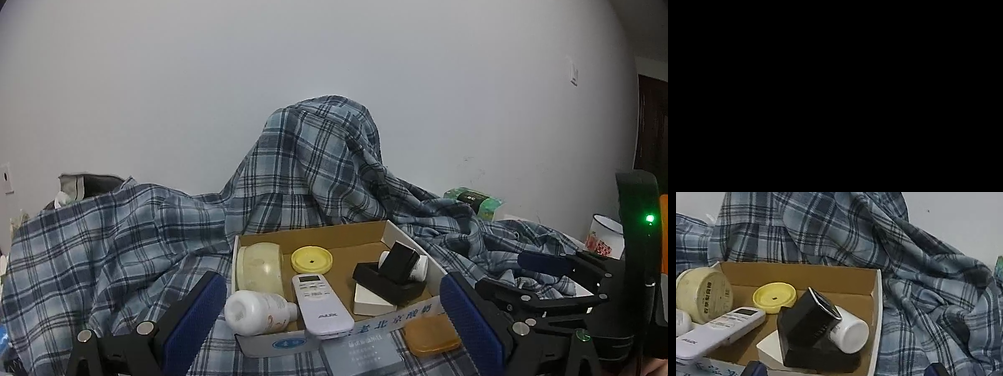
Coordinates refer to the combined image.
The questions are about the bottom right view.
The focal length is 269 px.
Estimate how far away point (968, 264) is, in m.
0.297
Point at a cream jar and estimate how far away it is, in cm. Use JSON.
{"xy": [705, 293], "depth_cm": 26.9}
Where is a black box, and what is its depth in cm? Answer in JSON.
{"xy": [807, 337], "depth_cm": 22.3}
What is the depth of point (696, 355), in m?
0.189
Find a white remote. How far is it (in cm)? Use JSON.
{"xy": [713, 337], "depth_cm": 21.9}
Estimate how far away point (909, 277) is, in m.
0.338
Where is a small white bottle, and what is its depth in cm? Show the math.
Location: (850, 335)
Edges: (837, 346), (856, 316)
Apparent size = √((856 − 837)² + (346 − 316)²) = 36 px
Actual size ≈ 3.1 cm
Depth = focal length × actual size ÷ apparent size = 269 × 3.1 ÷ 36 = 23.2 cm
